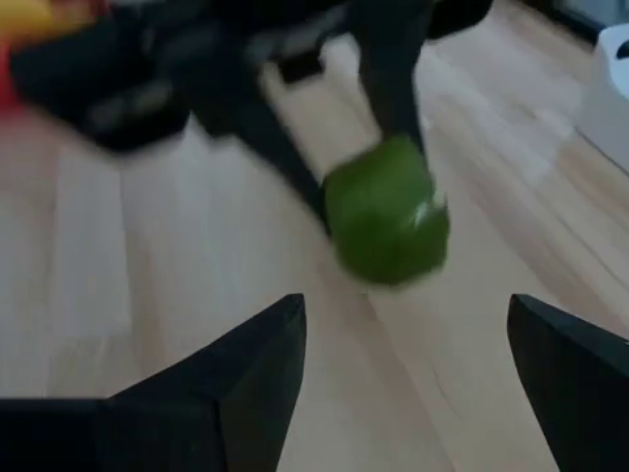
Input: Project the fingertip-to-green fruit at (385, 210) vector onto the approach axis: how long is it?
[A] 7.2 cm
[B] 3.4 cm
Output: B
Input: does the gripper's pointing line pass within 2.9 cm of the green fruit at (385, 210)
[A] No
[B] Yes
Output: B
